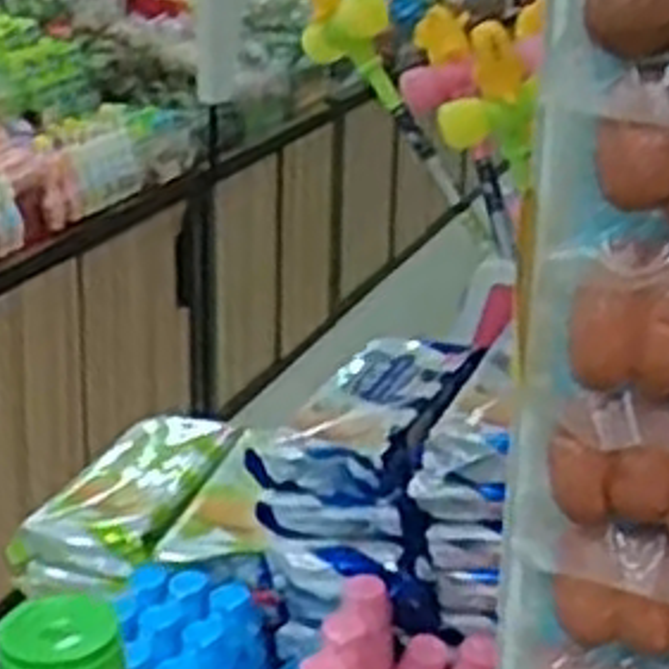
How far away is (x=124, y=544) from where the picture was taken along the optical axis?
1131 millimetres

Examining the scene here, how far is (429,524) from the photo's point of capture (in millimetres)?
1010

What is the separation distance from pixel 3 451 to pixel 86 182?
0.517 m

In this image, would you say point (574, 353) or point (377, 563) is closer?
point (574, 353)

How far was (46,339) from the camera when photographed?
2629mm

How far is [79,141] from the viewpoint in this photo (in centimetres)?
256.0

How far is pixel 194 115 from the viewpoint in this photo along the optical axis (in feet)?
9.492

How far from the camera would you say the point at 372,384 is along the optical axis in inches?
44.59

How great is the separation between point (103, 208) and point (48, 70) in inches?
14.15

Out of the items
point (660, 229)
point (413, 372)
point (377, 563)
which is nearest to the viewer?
point (660, 229)

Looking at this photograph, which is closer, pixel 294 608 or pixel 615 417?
pixel 615 417

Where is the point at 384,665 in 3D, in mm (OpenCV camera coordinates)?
(35, 231, 971)

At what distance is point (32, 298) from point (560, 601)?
202.4 cm

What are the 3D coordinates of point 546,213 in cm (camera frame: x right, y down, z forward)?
(9.3, -5.3, 60.5)

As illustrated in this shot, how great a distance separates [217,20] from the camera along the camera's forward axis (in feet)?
9.241

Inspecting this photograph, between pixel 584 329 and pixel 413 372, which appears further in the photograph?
pixel 413 372

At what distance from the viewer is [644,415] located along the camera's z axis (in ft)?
1.908

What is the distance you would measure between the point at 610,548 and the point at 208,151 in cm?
240.3

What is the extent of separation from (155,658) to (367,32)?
20.45 inches

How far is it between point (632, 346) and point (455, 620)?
0.502m

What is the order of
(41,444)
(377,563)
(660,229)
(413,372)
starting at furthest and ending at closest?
(41,444)
(413,372)
(377,563)
(660,229)

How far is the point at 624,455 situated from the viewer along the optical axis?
595 mm

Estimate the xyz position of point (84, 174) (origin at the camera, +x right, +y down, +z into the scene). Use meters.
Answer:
(-0.461, -0.294, 2.602)
